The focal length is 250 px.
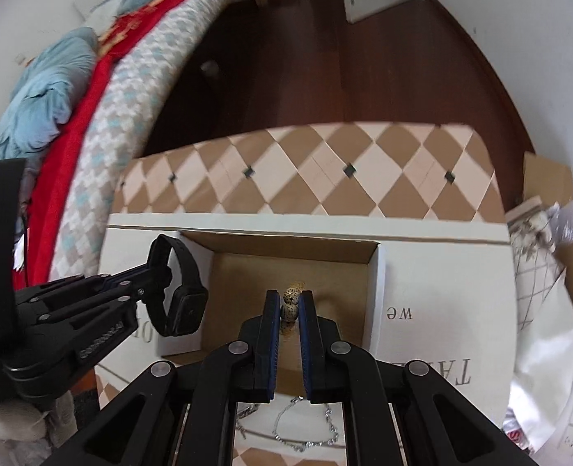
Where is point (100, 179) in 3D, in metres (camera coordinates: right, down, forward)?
(-0.367, -0.106, 0.393)

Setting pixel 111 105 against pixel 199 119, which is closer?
pixel 111 105

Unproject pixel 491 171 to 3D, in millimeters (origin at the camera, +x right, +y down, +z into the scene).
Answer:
(253, -76, 230)

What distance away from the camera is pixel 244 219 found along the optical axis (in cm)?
28.5

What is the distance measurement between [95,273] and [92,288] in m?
0.323

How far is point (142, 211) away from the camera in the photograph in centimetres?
32.9

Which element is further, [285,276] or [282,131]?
[282,131]

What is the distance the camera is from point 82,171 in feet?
1.271

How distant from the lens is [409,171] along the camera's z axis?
0.838 ft

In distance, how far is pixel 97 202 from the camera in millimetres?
386

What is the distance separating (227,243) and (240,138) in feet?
0.522

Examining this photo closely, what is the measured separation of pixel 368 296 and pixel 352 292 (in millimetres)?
23

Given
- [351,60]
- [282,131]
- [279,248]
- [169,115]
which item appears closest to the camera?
[279,248]

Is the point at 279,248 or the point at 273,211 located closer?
the point at 279,248

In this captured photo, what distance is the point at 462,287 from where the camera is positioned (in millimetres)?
208

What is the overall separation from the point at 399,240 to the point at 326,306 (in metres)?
0.099

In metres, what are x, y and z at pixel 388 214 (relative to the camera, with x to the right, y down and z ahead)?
(0.106, -0.019, 0.248)

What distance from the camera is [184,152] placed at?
34.0 centimetres

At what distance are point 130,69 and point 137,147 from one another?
0.263 metres

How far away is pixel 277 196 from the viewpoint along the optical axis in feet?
0.929

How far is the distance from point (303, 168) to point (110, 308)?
24.1 cm

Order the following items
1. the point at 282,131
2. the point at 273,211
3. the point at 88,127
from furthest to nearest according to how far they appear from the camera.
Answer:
the point at 88,127, the point at 282,131, the point at 273,211

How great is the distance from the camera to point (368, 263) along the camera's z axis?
0.237 m
